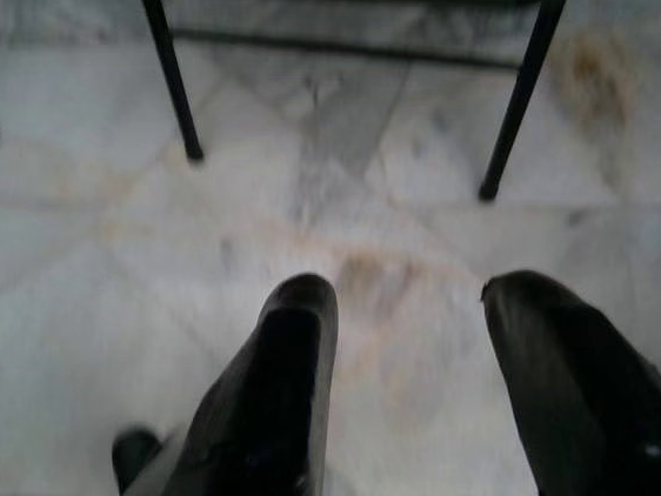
1. Find any chair legs. Give the pixel, then the depth in cm.
(168, 68), 60 cm
2. What is the depth value of the surface at (355, 230)? I need it in cm. Round it. Use a full sentence.
The surface at (355, 230) lies at roughly 67 cm from the camera.
3. Quick one: depth of the surface at (472, 350)? I need it in cm. Round it. Use a full sentence.
The camera's distance to the surface at (472, 350) comes out to 64 cm.
